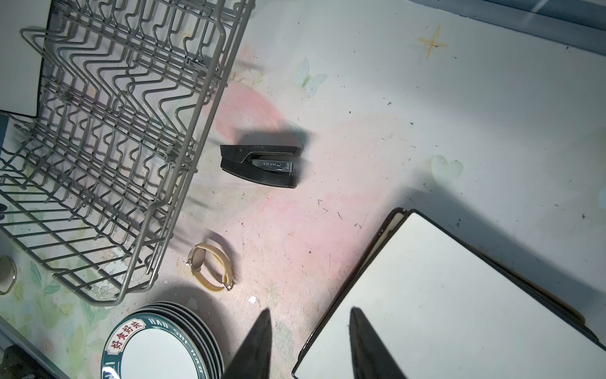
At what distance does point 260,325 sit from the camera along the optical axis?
3.29 inches

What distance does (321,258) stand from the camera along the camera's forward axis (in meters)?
0.276

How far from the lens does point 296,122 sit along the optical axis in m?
0.278

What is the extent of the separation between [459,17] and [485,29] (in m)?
0.031

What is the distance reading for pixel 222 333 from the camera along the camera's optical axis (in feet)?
1.010

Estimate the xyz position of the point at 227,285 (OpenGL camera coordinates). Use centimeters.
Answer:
(-10.6, -11.4, -29.0)

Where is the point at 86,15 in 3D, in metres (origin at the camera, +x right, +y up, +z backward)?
(-0.345, 0.265, -0.336)

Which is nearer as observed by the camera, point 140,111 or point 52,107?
point 140,111

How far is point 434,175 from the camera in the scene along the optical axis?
0.246m

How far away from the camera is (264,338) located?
0.257 feet

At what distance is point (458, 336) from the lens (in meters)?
0.216

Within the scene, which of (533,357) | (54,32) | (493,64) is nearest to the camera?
(533,357)

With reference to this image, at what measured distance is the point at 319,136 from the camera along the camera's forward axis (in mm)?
272

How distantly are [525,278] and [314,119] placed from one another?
27.9 centimetres

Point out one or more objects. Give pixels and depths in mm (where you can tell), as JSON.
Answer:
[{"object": "black stapler", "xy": [262, 166], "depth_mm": 265}, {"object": "beige ring clasp", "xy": [213, 268]}]

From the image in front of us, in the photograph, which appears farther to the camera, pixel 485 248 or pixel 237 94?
pixel 237 94

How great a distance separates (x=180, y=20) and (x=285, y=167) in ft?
0.857

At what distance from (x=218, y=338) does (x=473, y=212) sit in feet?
1.209
